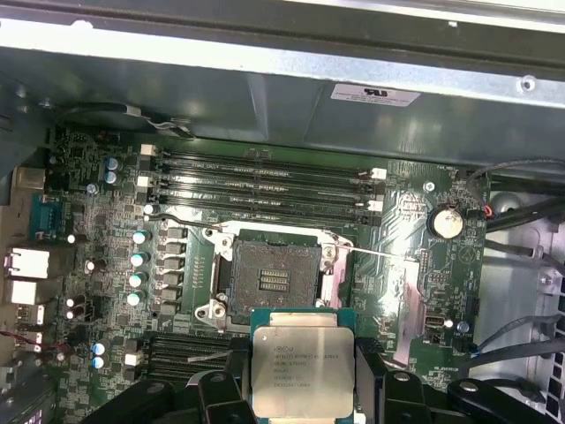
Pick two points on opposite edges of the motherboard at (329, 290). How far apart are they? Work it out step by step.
Actual size ≈ 28.7 cm
Edges: (66, 275), (478, 299)
Apparent size = √((478 − 66)² + (299 − 275)²) = 413 px
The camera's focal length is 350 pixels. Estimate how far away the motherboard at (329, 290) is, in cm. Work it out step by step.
Depth = focal length × actual size ÷ apparent size = 350 × 28.7 ÷ 413 = 24.3 cm
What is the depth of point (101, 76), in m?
0.148
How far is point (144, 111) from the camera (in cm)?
20.1
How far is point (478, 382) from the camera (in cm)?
10.3
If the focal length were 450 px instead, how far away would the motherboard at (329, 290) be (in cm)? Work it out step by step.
Depth = focal length × actual size ÷ apparent size = 450 × 28.7 ÷ 413 = 31.3 cm
